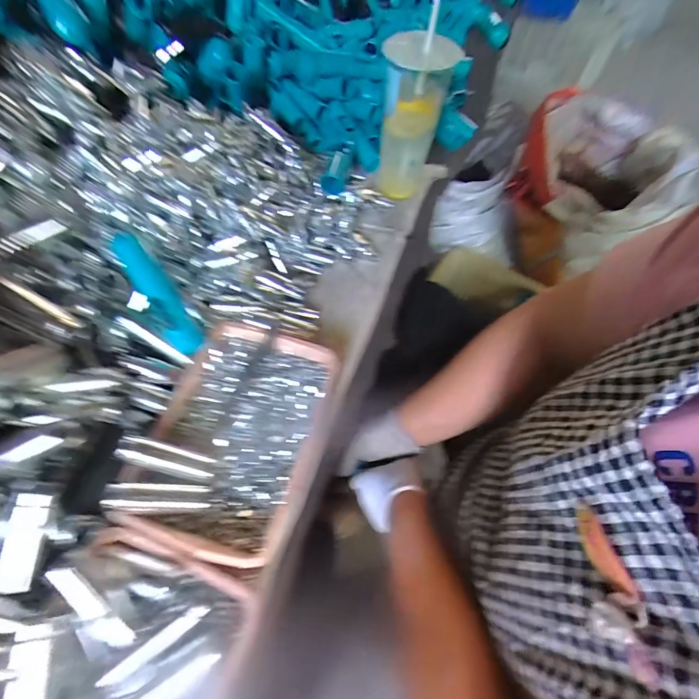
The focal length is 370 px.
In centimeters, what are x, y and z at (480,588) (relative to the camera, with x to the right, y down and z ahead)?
(10.0, 18.2, 28.1)

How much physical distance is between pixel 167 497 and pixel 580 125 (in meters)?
1.100

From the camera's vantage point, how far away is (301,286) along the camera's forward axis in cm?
44.5

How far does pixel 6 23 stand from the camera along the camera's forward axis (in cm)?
41.7

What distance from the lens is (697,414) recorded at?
0.604 ft

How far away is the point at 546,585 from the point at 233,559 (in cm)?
21.4

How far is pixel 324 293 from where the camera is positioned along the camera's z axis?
0.459 meters

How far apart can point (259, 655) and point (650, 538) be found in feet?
0.865

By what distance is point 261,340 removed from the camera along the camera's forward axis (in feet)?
1.280

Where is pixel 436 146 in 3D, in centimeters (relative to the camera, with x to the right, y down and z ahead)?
(13.5, -31.6, 57.4)

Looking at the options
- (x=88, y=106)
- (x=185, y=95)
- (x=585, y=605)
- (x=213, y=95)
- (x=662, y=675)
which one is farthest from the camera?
(x=213, y=95)

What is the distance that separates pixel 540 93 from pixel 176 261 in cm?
263.6

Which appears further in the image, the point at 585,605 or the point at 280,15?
the point at 280,15

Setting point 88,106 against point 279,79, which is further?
point 279,79

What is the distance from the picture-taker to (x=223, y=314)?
0.387m

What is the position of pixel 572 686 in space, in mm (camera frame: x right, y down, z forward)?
(110, 166, 183)

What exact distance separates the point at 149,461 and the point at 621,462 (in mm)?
317

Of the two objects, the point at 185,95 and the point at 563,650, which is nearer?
the point at 563,650

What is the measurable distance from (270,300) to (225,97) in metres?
0.364

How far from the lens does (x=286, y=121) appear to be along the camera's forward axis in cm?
58.5

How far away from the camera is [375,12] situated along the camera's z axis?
703 millimetres

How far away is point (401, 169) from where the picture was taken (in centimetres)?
53.7

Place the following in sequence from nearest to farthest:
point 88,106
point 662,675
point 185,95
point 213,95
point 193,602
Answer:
1. point 662,675
2. point 193,602
3. point 88,106
4. point 185,95
5. point 213,95
